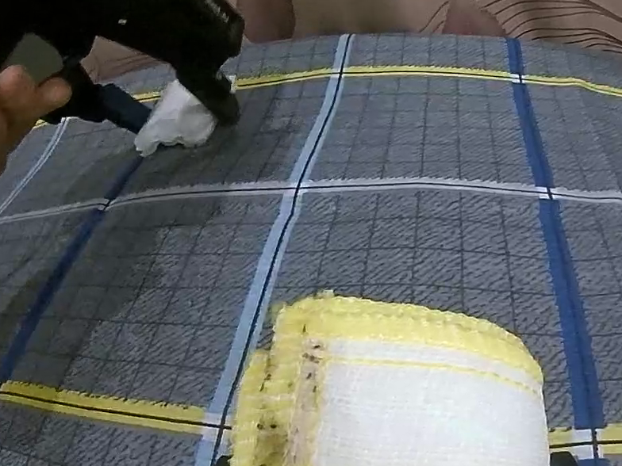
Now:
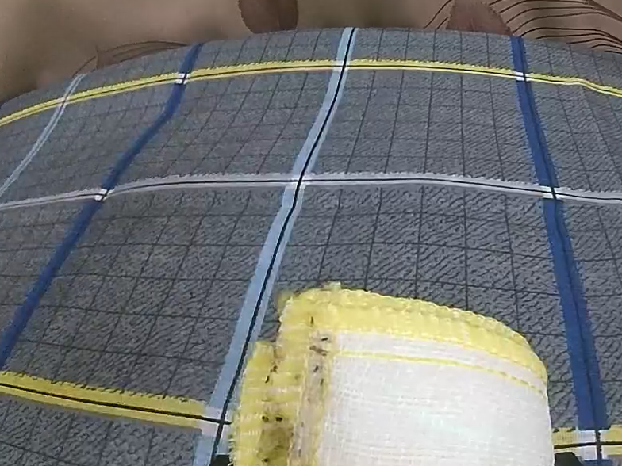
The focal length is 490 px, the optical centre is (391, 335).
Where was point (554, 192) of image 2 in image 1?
[550, 192]
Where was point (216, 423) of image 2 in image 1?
[217, 428]
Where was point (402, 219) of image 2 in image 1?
[398, 223]
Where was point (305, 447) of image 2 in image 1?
[300, 453]
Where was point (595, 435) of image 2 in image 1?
[591, 434]
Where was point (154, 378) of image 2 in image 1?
[156, 386]
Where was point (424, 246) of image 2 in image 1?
[419, 249]
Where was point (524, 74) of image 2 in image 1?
[519, 76]
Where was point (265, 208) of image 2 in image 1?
[263, 216]
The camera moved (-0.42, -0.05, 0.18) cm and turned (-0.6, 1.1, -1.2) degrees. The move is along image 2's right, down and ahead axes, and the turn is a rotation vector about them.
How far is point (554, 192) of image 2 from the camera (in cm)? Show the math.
In image 1: (550, 192)
Lens distortion: too large to triangulate
Estimated depth ≈ 18.8 cm
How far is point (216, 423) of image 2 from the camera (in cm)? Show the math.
In image 1: (217, 428)
Lens distortion: too large to triangulate
Estimated depth ≈ 13.0 cm
